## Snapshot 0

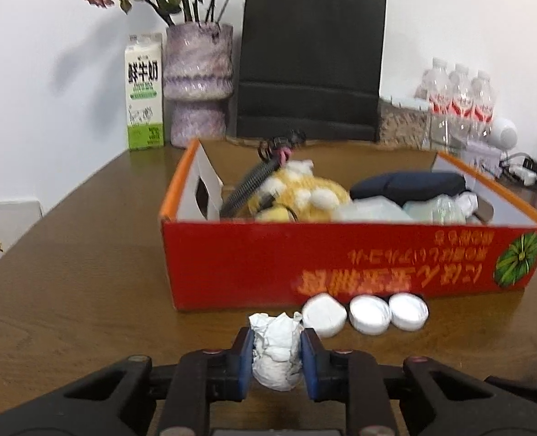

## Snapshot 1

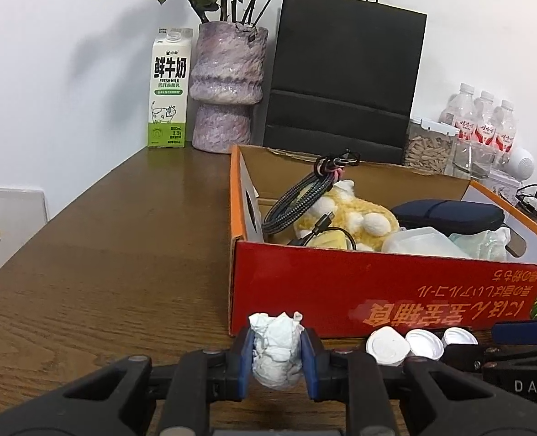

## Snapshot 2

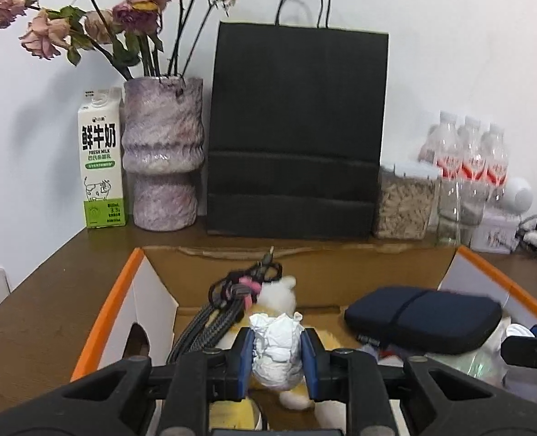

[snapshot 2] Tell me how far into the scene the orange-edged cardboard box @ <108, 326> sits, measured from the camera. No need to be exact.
Depth: 18 cm.
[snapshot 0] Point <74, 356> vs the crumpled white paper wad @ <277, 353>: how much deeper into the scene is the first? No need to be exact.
Looks like 5 cm.
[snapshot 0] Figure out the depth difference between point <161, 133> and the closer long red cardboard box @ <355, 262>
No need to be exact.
Just about 42 cm.
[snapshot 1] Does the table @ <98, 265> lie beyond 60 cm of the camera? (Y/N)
N.
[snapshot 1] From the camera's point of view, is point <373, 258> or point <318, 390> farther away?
Point <373, 258> is further.
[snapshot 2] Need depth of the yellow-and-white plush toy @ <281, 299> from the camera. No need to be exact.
It's about 27 cm away.
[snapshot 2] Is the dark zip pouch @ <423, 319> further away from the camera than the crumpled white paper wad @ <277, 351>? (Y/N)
Y.
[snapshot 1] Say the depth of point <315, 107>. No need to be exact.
Depth: 58 cm.
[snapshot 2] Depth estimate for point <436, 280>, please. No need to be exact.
About 34 cm from the camera.
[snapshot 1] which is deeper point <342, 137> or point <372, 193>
Point <342, 137> is further away.
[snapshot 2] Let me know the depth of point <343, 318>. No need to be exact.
The camera is 32 cm from point <343, 318>.
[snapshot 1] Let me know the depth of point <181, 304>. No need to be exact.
Approximately 23 cm.
